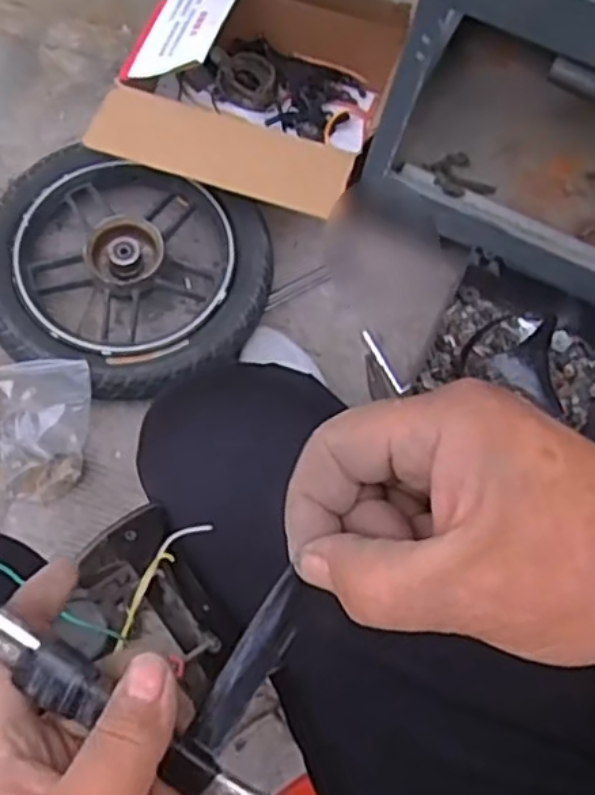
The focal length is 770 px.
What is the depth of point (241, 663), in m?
0.248
